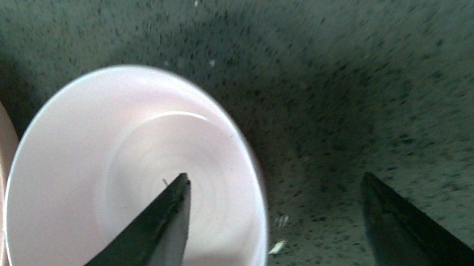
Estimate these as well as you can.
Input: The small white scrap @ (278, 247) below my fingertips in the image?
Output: yes
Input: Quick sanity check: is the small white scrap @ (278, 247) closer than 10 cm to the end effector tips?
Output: yes
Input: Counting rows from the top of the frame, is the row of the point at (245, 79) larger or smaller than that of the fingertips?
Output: smaller
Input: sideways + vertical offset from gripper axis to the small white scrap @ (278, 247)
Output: 6 mm to the right; 54 mm down
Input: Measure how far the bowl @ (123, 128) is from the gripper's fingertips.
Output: 94 mm
